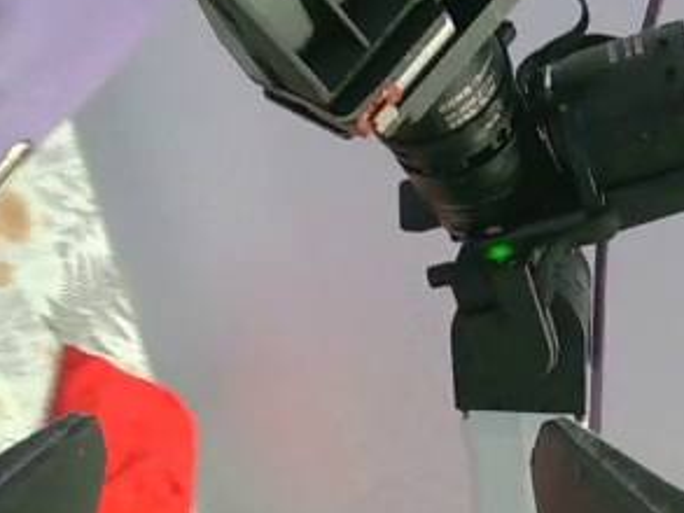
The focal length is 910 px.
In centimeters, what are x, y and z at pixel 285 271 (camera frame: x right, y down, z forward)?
(-5.5, 1.6, 89.0)

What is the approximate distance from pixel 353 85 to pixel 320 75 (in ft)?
0.036

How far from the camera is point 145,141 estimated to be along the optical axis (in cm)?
90.8

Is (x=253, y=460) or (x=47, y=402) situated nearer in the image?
(x=47, y=402)

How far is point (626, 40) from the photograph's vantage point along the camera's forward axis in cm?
35.5

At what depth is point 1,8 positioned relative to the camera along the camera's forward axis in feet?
0.721

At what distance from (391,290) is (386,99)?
0.575 m

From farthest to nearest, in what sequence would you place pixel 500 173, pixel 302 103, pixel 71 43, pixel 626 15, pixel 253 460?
pixel 253 460, pixel 626 15, pixel 500 173, pixel 302 103, pixel 71 43

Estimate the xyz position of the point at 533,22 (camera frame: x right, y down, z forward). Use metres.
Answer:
(0.159, -0.194, 0.767)

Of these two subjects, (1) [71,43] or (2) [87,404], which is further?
(2) [87,404]

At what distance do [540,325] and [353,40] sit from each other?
144 mm

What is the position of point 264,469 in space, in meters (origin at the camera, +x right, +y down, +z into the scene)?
(-0.081, 0.224, 0.939)

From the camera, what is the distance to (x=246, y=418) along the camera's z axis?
93.2cm

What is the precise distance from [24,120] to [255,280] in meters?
0.675

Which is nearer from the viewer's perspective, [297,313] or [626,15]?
[626,15]

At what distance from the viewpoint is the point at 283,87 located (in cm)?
30.3

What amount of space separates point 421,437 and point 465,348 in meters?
0.510

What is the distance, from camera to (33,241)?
0.777m

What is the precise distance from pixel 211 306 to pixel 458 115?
0.620 m

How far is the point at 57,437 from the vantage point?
12.5 centimetres

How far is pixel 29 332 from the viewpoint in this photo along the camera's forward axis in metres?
0.747

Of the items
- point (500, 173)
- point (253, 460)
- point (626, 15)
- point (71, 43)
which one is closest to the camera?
point (71, 43)

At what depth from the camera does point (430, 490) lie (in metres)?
0.888
